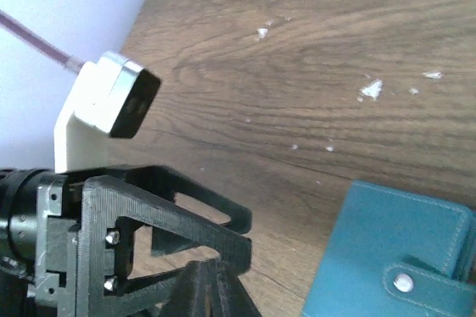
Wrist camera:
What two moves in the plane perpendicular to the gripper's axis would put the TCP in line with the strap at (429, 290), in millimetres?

123 millimetres to the right, 69 millimetres down

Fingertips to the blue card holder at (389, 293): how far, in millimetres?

154 millimetres

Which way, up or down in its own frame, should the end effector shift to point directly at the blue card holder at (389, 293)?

down

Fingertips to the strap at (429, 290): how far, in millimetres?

155 millimetres

